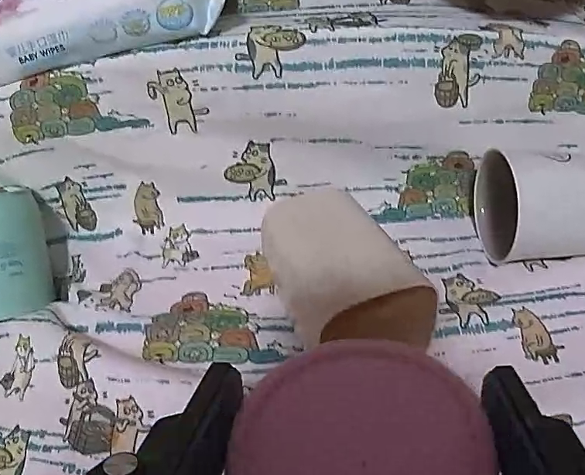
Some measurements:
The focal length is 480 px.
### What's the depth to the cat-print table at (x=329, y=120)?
About 330 millimeters

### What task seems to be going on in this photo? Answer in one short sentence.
A gripper seems to be picking up or moving cups on a cloth.

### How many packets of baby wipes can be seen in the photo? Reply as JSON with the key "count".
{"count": 1}

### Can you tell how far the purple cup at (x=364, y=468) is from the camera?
About 85 millimeters

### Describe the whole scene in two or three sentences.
A pale cloth printed with cartoon cats covers the surface, with a beige cup lying on its side near the middle, a white cup on the right and a teal rounded object on the left. Part of a baby wipes packet shows at the top left. At the bottom, a mauve round-ended object sits between black gripper fingers.

